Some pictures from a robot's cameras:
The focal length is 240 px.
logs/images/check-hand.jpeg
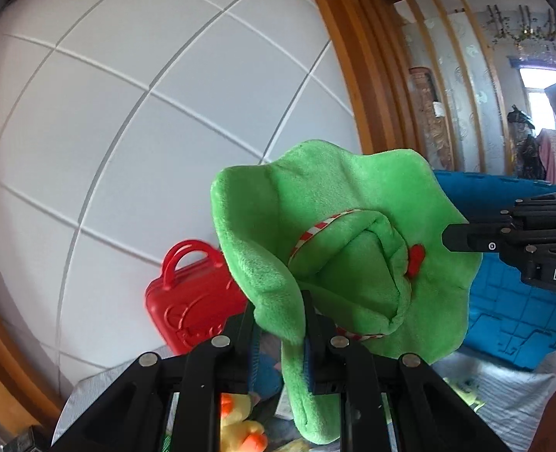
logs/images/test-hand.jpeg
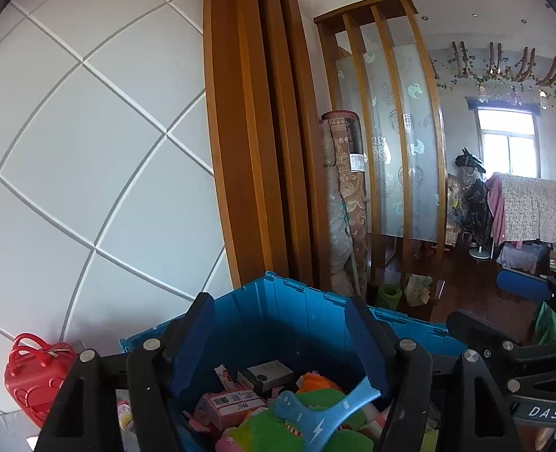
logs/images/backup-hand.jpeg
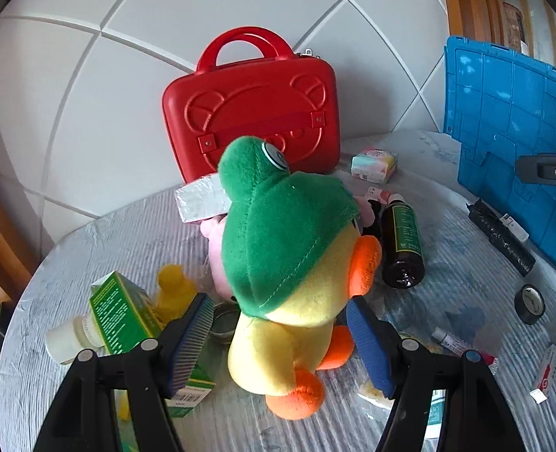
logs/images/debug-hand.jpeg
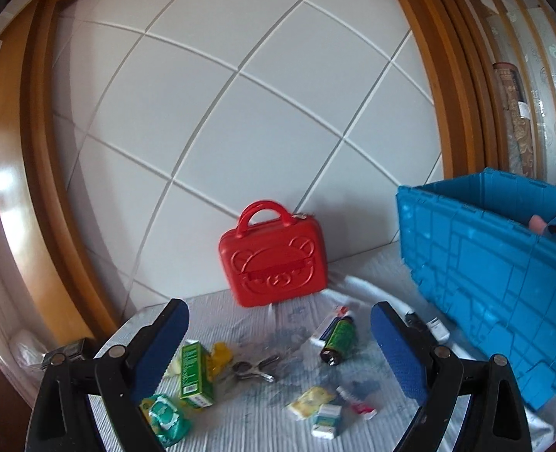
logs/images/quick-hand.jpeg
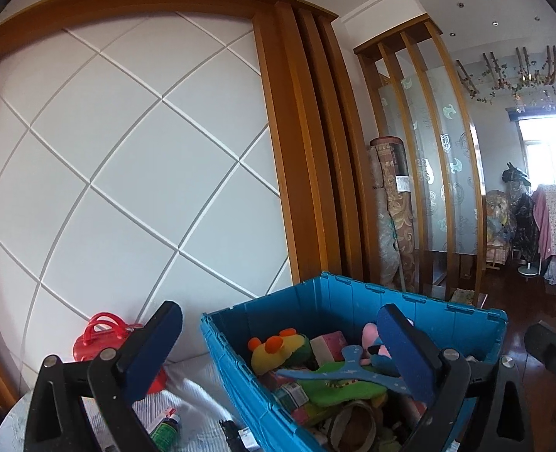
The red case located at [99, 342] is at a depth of 50.1 cm.
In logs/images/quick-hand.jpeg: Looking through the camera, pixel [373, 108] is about 139.4 cm away.
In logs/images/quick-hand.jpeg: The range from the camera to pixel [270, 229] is 98.4 cm.
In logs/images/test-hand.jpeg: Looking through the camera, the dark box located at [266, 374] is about 52.3 cm away.
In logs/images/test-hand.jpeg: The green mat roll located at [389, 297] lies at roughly 119.0 cm from the camera.
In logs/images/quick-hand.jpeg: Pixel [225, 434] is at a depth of 39.6 cm.
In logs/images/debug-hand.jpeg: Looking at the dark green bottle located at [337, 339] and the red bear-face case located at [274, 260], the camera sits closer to the dark green bottle.
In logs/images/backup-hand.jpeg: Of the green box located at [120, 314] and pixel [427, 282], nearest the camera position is the green box located at [120, 314].
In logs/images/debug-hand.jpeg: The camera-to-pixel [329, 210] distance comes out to 81.4 cm.
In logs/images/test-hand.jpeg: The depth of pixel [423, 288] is 118.2 cm.
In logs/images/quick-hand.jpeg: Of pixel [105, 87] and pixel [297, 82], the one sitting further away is pixel [297, 82].
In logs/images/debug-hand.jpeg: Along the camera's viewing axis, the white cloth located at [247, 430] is 31.3 cm out.
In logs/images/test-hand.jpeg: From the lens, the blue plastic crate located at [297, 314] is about 51.9 cm away.
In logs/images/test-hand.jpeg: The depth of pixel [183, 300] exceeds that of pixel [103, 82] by 28.0 cm.
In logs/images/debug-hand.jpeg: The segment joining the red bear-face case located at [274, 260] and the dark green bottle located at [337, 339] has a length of 27.1 cm.
